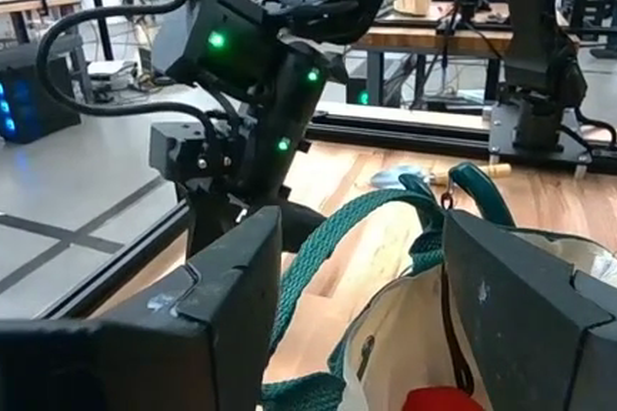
- What lateral offset separates the bag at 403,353 from the gripper's fingertips in cm?
- 3.3 centimeters right
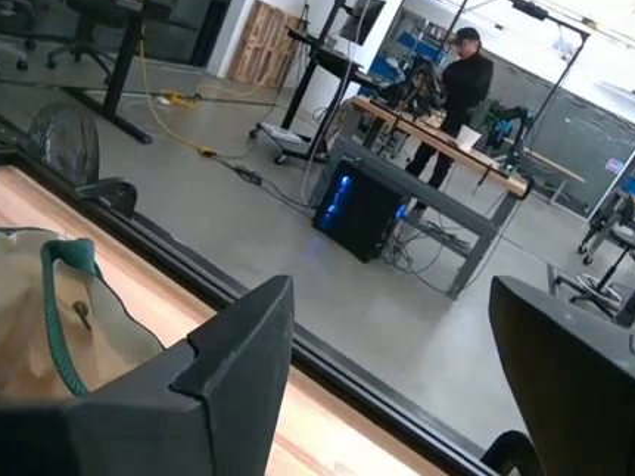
- What lateral offset separates the bag at 8,323 from the gripper's fingertips in cm?
- 22.1 centimeters left
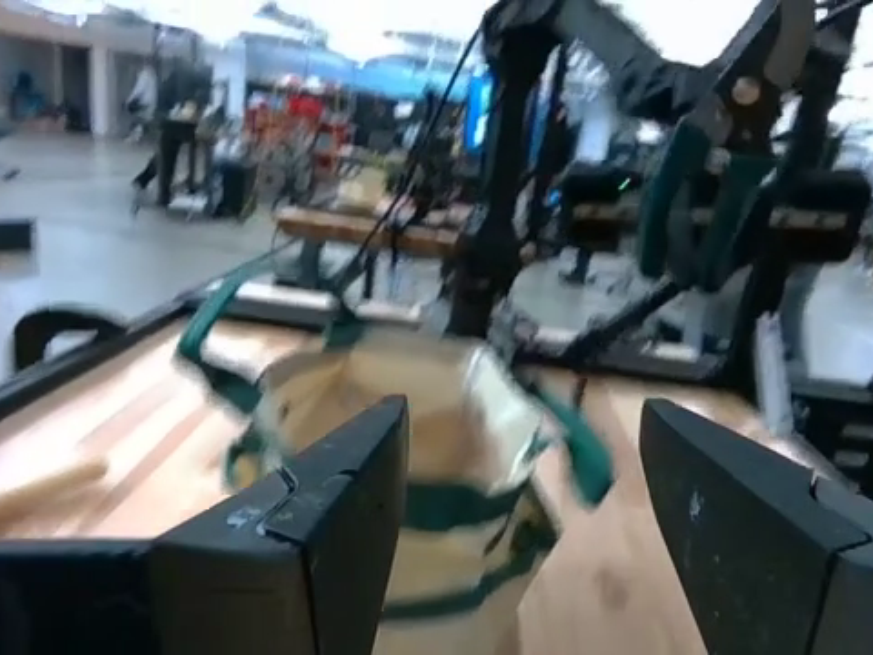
- What lateral offset separates the bag at 477,537 from the gripper's fingertips in cm?
- 1.0 centimeters left
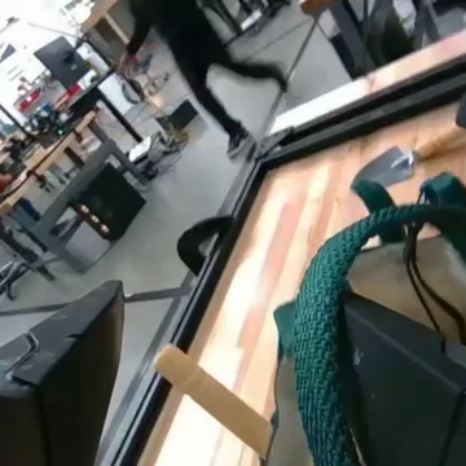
- What lateral offset separates the pale turned wooden tool handle at 175,366 from the gripper's fingertips in cm?
- 1.6 centimeters left
